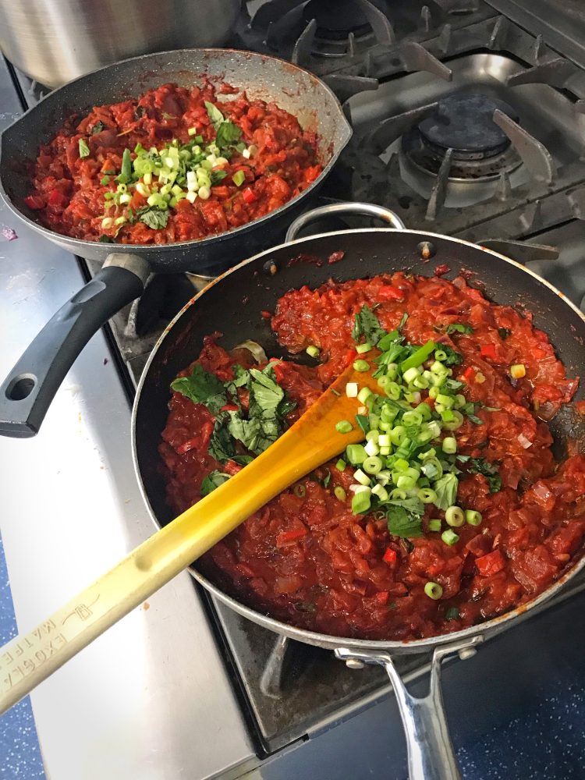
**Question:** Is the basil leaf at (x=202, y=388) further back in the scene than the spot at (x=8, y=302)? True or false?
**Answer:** False

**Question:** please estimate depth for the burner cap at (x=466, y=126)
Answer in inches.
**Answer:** 29.8

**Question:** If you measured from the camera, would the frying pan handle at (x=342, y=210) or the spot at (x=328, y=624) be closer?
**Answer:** spot at (x=328, y=624)

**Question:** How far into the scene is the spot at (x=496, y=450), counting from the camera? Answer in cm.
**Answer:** 60.6

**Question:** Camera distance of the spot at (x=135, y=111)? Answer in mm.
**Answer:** 812

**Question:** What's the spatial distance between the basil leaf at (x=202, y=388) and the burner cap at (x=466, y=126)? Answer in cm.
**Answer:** 34.8

